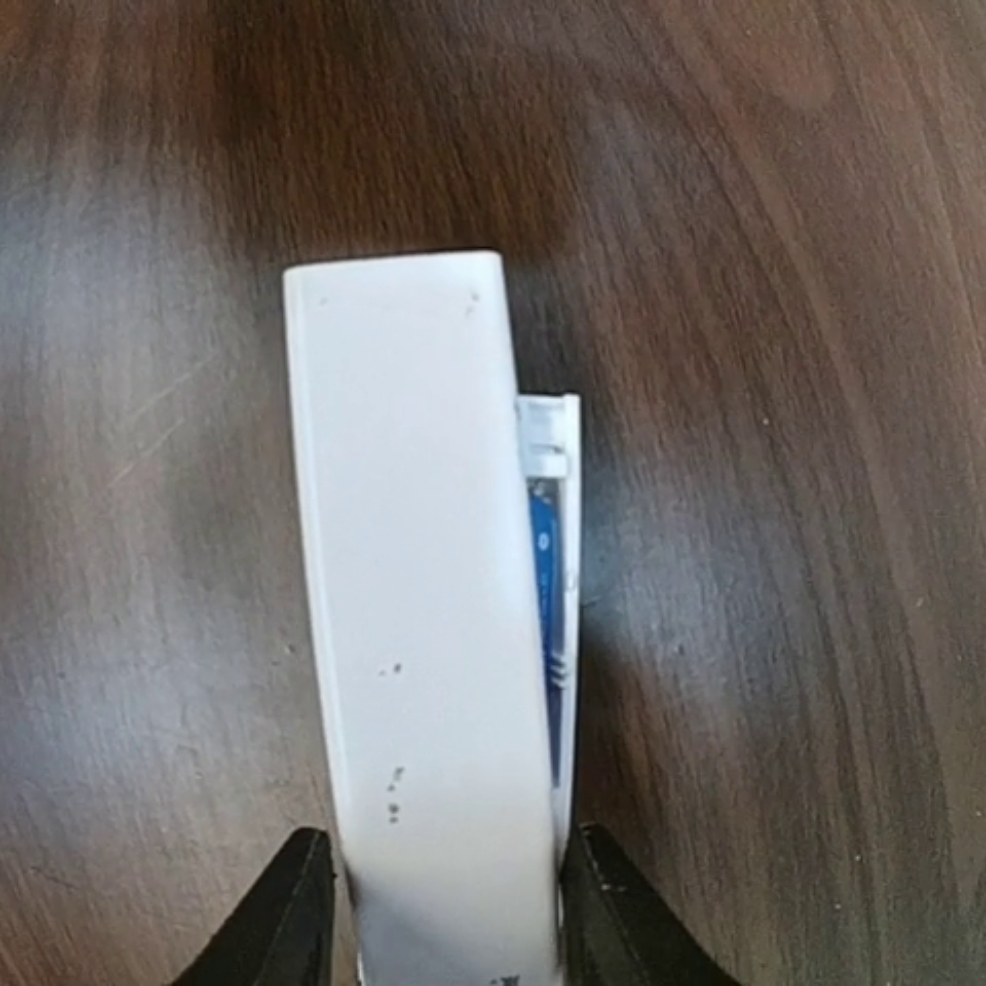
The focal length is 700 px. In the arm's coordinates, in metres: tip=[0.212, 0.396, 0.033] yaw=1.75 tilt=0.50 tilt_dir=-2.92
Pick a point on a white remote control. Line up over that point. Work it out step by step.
White remote control: pixel (418, 617)
Where the gripper would land: (448, 862)
Gap right in the picture ≈ -0.002 m
Gap up in the picture ≈ 0.038 m
Picture right, in the arm's axes = (cos(yaw), sin(yaw)) = (cos(1.75), sin(1.75)) = (-0.178, 0.984)
Picture up, in the arm's axes = (-sin(yaw), cos(yaw)) = (-0.984, -0.178)
Move = gap right × picture right + gap up × picture up = -0.002 × (-0.178, 0.984) + 0.038 × (-0.984, -0.178) = (-0.037, -0.009) m
Goal = tip + move = (0.212, 0.396) + (-0.037, -0.009) = (0.175, 0.387) m
Distance to move = √((-0.037)² + (-0.009)²) = 0.038 m
Lined up already (within 0.02 m)? 0.038 ≥ 0.02, so no
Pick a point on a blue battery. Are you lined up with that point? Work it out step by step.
Blue battery: pixel (547, 588)
Where the gripper would land: (448, 862)
Gap right in the picture ≈ 0.014 m
Gap up in the picture ≈ 0.040 m
Picture right, in the arm's axes = (cos(yaw), sin(yaw)) = (cos(1.75), sin(1.75)) = (-0.178, 0.984)
Picture up, in the arm's axes = (-sin(yaw), cos(yaw)) = (-0.984, -0.178)
Move = gap right × picture right + gap up × picture up = 0.014 × (-0.178, 0.984) + 0.040 × (-0.984, -0.178) = (-0.042, 0.007) m
Goal = tip + move = (0.212, 0.396) + (-0.042, 0.007) = (0.170, 0.403) m
Distance to move = √((-0.042)² + 0.007²) = 0.043 m
Lined up (within 0.02 m)? 0.043 ≥ 0.02, so no
